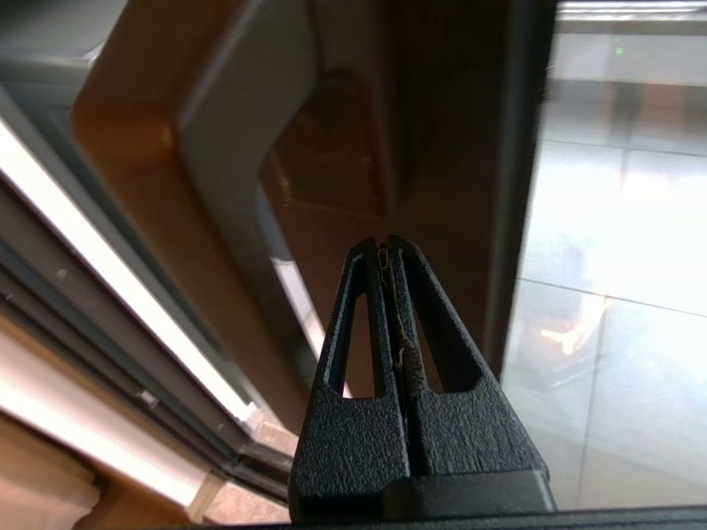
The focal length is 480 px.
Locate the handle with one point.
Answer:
(195, 162)

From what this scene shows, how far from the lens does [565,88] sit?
1.38m

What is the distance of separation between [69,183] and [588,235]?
114.9 centimetres

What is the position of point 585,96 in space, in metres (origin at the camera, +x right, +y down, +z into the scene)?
(0.665, -0.484, 1.373)

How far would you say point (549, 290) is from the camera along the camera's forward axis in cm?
115.3

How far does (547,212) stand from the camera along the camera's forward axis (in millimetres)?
1294

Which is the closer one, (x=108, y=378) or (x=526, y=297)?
(x=108, y=378)

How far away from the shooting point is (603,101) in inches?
53.69

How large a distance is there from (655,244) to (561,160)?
0.36 metres

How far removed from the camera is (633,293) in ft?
3.62

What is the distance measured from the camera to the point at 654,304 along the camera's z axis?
107.5 centimetres

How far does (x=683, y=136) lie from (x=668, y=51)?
0.23 metres

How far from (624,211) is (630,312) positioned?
305 mm

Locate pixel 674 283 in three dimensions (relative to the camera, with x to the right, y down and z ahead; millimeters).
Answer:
(737, 42, 1094)

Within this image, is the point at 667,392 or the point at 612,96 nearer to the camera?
the point at 667,392

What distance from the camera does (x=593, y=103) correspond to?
54.22 inches

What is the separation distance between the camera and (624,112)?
1.36 meters

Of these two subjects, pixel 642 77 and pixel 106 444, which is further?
pixel 642 77
